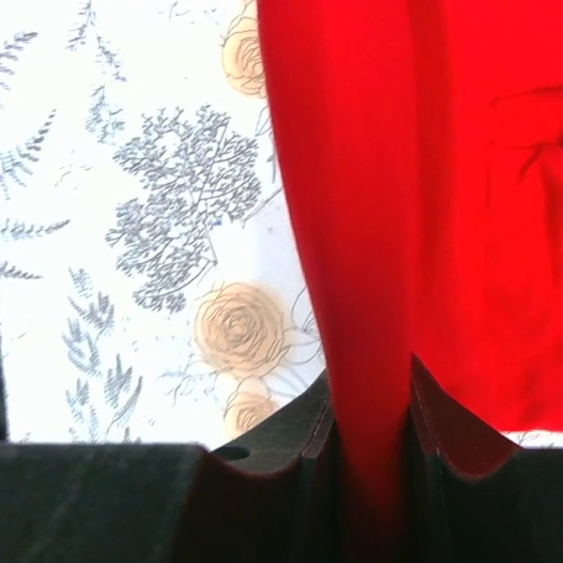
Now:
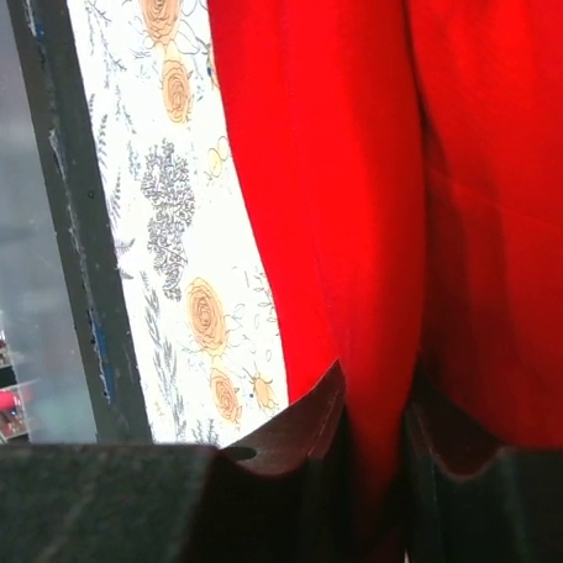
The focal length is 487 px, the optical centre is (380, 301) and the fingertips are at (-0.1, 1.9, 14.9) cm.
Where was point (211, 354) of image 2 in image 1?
[240, 376]
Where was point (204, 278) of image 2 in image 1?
[253, 284]
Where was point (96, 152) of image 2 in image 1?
out of view
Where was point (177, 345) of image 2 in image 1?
[149, 369]
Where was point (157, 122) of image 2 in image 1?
[196, 83]
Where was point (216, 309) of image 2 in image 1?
[269, 321]
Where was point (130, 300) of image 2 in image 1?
[18, 311]
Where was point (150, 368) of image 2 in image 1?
[50, 408]
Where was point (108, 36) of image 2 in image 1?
out of view
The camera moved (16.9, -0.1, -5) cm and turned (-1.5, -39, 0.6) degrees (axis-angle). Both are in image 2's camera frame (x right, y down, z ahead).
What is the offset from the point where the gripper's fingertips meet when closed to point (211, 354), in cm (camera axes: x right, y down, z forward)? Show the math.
Match in image 1: (240, 376)
Lens distortion: small
With the camera's turn undone = (240, 376) rotated by (1.5, 39, -0.6) degrees = (587, 365)
Parallax in x = 587 - 211 = 376 px
Pixels from centre = 587 - 380 = 207 px
Depth = (focal length * move right - pixels from centre * move ahead) / parallax = (487 * 16.9 - 207 * (-5)) / 376 = (8230.3 - (-1035)) / 376 = 9265.3 / 376 = 24.6 cm
Right of the camera = (x - centre x) * depth / focal length = (211 - 380) * 24.6 / 487 = -8.5 cm
Down from the camera = (y - centre y) * depth / focal length = (354 - 301) * 24.6 / 487 = 2.7 cm
From the fingertips = (right, down, depth) - fingertips = (-8.5, 2.7, 24.6) - (-0.1, 1.9, 14.9) = (-8.4, 0.8, 9.7) cm
Is that point where the fingertips would close? no
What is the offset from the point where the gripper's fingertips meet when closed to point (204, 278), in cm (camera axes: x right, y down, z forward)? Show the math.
Match in image 1: (253, 284)
Lens distortion: small
With the camera's turn undone = (253, 284) rotated by (1.5, 39, -0.6) degrees = (601, 269)
Parallax in x = 601 - 204 = 397 px
Pixels from centre = 601 - 380 = 221 px
Depth = (focal length * move right - pixels from centre * move ahead) / parallax = (487 * 16.9 - 221 * (-5)) / 397 = (8230.3 - (-1105)) / 397 = 9335.3 / 397 = 23.5 cm
Right of the camera = (x - centre x) * depth / focal length = (204 - 380) * 23.5 / 487 = -8.5 cm
Down from the camera = (y - centre y) * depth / focal length = (278 - 301) * 23.5 / 487 = -1.1 cm
From the fingertips = (right, down, depth) - fingertips = (-8.5, -1.1, 23.5) - (-0.1, 1.9, 14.9) = (-8.4, -3.0, 8.6) cm
Is that point where the fingertips would close? no
